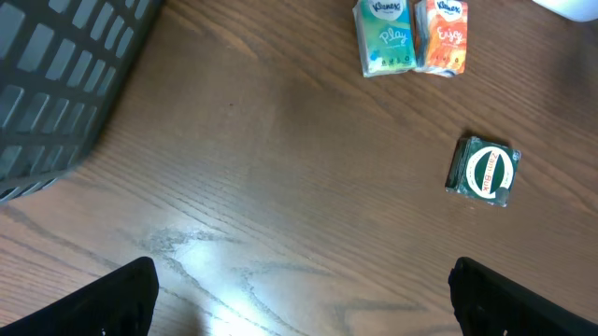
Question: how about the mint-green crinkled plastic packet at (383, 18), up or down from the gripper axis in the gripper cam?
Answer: up

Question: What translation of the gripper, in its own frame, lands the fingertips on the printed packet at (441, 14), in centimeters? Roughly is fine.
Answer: 14 cm right, 8 cm up, 27 cm forward

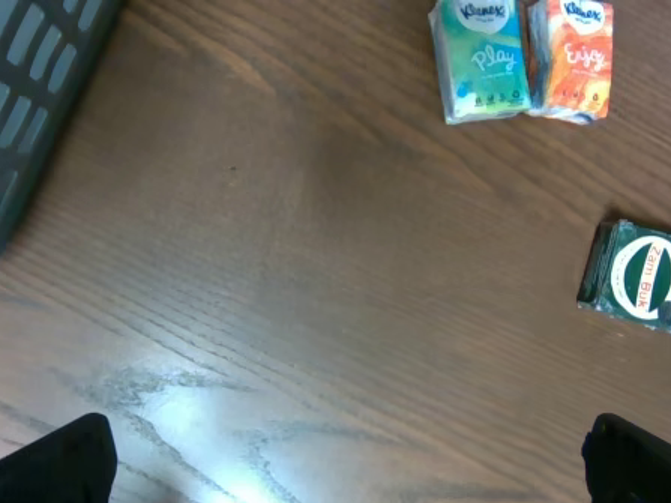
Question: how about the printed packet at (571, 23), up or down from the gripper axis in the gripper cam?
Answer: up

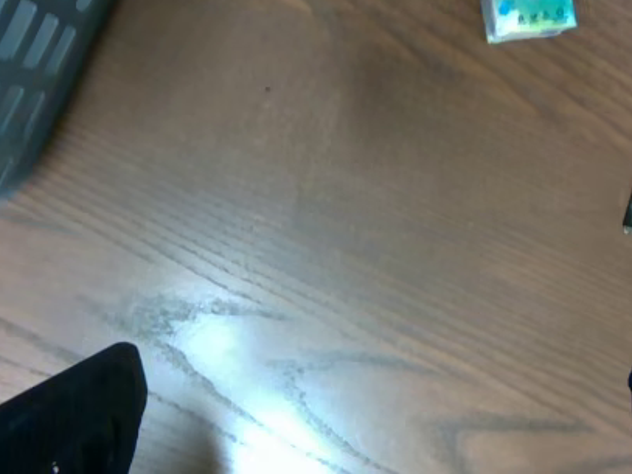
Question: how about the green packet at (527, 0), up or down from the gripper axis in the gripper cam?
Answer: up

